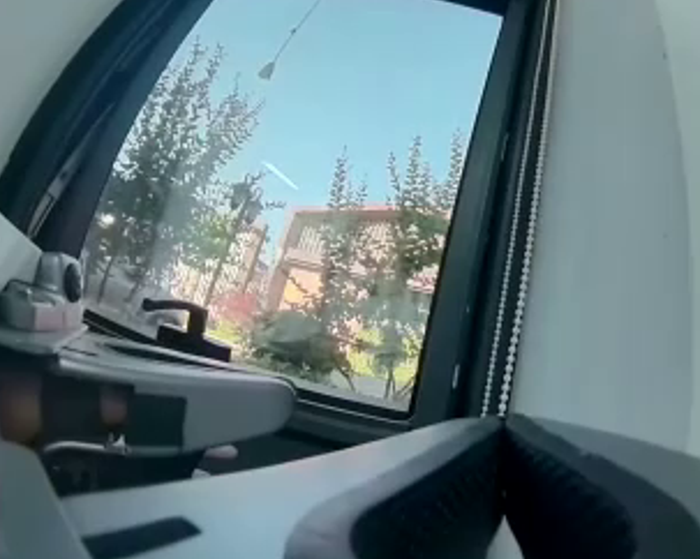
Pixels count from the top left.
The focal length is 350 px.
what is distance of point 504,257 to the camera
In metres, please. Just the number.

0.310

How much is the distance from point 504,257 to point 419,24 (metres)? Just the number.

0.471

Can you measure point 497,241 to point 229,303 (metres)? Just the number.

0.370

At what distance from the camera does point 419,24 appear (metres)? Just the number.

0.518

